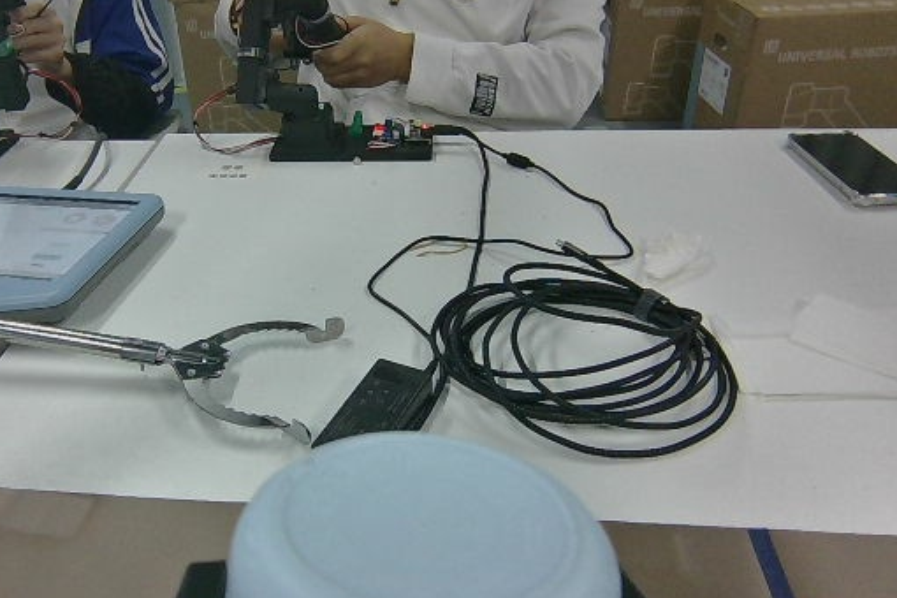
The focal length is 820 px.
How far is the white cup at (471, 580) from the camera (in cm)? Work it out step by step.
Real size ≈ 5.6 cm
Opposite edges: (229, 580), (619, 580)
Apparent size = 619 - 229 = 390 px
Depth = focal length * real size / apparent size = 820 * 5.6 / 390 = 11.8 cm
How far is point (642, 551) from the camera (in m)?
0.408
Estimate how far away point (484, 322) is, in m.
0.693
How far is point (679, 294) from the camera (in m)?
0.713
